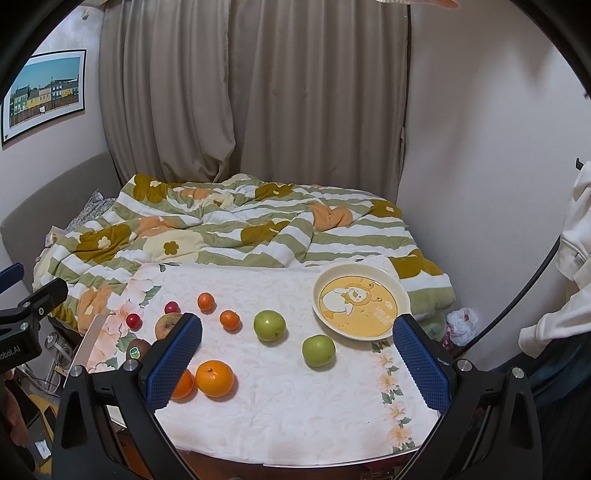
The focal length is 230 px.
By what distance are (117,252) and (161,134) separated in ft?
2.789

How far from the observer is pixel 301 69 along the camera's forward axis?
1053 millimetres

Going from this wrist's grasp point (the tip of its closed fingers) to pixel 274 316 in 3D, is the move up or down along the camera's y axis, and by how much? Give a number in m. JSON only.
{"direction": "down", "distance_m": 0.069}

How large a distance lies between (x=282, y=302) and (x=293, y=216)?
2.175 feet

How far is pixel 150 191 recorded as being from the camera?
102.2 centimetres

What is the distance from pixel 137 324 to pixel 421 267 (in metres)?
0.785

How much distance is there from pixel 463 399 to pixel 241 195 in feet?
4.139

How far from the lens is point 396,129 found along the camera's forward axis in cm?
118.6

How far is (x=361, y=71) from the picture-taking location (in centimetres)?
103.1

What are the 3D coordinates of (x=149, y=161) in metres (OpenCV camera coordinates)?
(-1.059, -0.659, 1.294)

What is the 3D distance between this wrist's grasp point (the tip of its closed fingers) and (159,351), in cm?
7.9

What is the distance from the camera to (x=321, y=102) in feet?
3.811

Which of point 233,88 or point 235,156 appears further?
point 235,156

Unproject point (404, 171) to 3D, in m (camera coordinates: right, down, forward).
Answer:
(0.693, -0.518, 1.275)

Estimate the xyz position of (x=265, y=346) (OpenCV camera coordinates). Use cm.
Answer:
(-5.2, 16.1, 36.3)

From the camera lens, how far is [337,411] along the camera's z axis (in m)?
0.271

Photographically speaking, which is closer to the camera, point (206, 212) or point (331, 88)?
point (206, 212)

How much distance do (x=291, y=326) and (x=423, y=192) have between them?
108.6 cm

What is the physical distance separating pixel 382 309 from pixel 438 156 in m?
0.932

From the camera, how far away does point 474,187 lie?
0.681 m

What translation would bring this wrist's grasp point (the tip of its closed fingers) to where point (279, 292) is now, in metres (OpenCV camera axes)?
(-0.036, 0.047, 0.337)

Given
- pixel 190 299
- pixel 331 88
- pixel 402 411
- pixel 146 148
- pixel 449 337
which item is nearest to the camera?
pixel 402 411

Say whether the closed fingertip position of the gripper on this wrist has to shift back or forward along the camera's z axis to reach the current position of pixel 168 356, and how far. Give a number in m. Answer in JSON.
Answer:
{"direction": "back", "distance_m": 0.056}

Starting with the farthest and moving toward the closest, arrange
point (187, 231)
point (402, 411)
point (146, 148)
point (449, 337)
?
1. point (146, 148)
2. point (187, 231)
3. point (449, 337)
4. point (402, 411)

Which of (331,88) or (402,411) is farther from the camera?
(331,88)

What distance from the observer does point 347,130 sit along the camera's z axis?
4.222 feet

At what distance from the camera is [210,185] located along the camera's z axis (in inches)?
51.89
